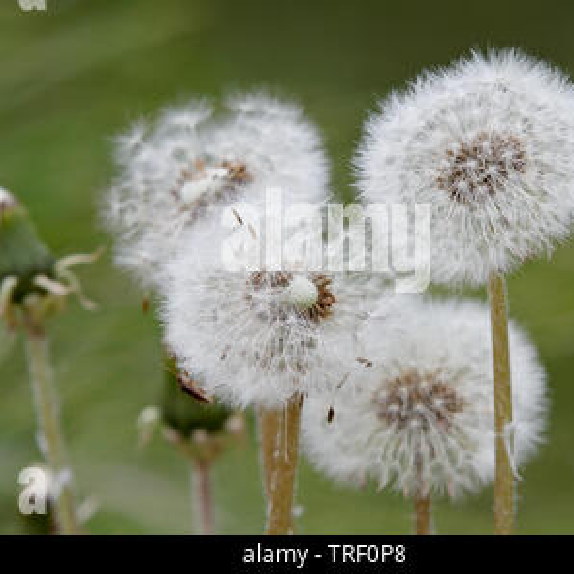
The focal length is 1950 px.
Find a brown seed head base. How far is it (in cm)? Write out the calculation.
Location: (417, 402)
Edges: (375, 402), (464, 402)
Apparent size = 464 - 375 = 89 px
True size: about 1.6 cm
Depth = focal length * true size / apparent size = 1950 * 1.6 / 89 = 35.1 cm
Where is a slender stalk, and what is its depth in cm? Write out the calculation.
Location: (501, 406)
Edges: (497, 276), (505, 534)
Apparent size = sqrt((505 - 497)^2 + (534 - 276)^2) = 258 px
True size: about 4.1 cm
Depth = focal length * true size / apparent size = 1950 * 4.1 / 258 = 31.0 cm
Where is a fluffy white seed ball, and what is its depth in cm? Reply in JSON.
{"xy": [491, 161], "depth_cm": 32.8}
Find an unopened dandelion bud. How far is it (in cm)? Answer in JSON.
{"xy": [20, 262], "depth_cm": 35.7}
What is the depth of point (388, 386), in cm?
34.7
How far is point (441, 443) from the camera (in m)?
0.345
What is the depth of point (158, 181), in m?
0.370
